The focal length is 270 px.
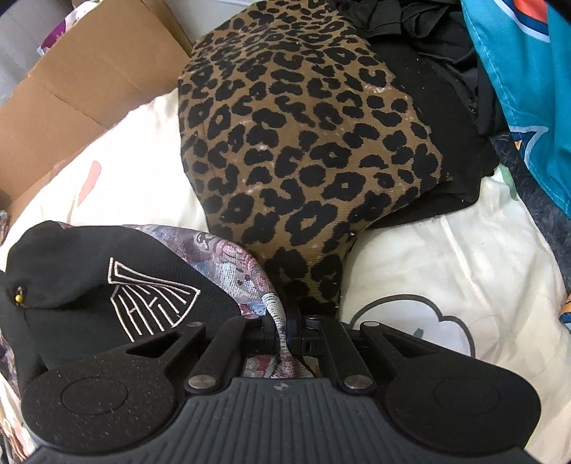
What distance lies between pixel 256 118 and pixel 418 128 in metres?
0.127

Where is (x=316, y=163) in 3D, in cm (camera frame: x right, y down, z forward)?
(2.3, -5.5, 17.7)

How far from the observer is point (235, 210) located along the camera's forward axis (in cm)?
20.0

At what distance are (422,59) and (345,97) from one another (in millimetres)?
156

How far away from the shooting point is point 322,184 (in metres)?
0.177

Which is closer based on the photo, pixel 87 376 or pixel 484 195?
pixel 87 376

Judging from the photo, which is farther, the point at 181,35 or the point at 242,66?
the point at 181,35

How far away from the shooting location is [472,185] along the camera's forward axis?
7.24 inches

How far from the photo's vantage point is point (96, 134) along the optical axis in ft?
1.299

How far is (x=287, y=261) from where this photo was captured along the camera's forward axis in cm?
18.1

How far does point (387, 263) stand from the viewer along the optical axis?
0.633 ft

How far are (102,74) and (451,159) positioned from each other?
0.470 meters

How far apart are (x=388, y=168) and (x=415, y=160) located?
0.081 ft

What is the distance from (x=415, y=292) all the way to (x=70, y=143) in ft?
2.093

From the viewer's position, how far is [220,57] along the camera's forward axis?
0.220 metres

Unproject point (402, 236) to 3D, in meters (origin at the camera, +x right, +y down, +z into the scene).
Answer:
(0.095, -0.005, 0.195)

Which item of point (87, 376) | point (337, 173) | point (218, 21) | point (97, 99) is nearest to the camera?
point (87, 376)

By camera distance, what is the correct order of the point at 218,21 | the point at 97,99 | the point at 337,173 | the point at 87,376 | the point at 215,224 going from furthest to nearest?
1. the point at 97,99
2. the point at 218,21
3. the point at 215,224
4. the point at 337,173
5. the point at 87,376

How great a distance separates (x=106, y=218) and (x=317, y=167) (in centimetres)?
28.4

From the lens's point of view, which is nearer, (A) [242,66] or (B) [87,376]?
(B) [87,376]

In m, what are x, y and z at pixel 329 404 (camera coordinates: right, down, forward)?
(0.010, 0.035, 0.049)

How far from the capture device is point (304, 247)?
177mm

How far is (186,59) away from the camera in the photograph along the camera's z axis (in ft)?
1.006
